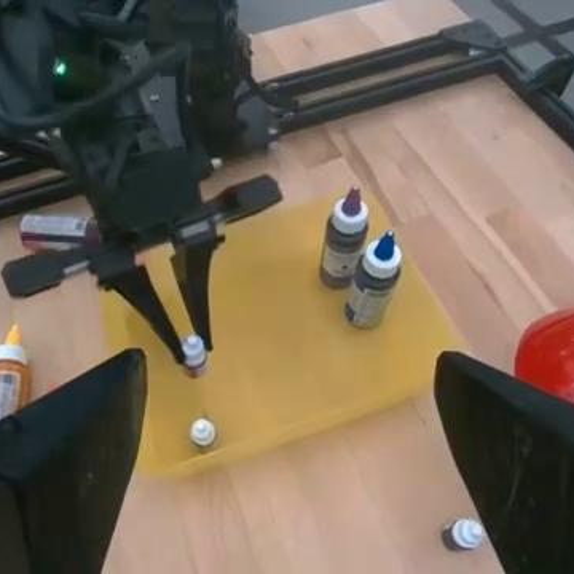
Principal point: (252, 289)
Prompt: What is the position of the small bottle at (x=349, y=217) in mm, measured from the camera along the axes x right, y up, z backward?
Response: [79, 53, -412]

